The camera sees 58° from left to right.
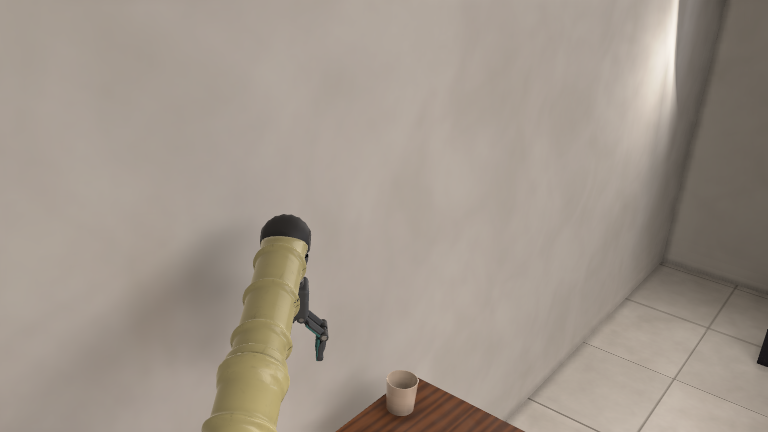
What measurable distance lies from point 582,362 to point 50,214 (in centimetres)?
280.6

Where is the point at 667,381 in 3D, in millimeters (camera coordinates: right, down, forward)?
(1309, 764, 3228)

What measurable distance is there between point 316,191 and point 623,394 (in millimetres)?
2202

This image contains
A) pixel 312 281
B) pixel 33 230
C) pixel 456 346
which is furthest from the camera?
pixel 456 346

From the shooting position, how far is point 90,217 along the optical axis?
1067 millimetres

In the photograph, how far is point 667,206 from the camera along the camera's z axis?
13.500 feet

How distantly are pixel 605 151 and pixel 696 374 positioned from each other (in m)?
1.21

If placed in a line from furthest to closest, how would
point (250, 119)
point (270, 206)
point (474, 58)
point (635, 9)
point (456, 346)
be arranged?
point (635, 9) → point (456, 346) → point (474, 58) → point (270, 206) → point (250, 119)

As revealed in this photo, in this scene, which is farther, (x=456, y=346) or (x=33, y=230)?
(x=456, y=346)

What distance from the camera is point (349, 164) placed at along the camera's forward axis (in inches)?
60.89

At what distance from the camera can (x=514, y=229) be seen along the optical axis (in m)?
2.39

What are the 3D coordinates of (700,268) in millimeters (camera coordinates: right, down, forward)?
(1939, 322, 4285)

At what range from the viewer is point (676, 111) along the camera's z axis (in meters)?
3.65

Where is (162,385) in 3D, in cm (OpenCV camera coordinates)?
(-40.8, 31.2, 128.9)

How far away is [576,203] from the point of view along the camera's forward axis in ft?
9.25

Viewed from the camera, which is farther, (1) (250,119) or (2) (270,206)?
(2) (270,206)

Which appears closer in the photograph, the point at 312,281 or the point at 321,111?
the point at 321,111

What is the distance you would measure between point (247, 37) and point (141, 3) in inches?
8.52

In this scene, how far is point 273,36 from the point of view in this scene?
1258 mm

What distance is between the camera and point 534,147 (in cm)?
232.6

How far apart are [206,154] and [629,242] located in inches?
115.33

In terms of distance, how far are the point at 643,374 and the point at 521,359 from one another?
31.50 inches

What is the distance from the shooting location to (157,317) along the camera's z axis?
1232 mm
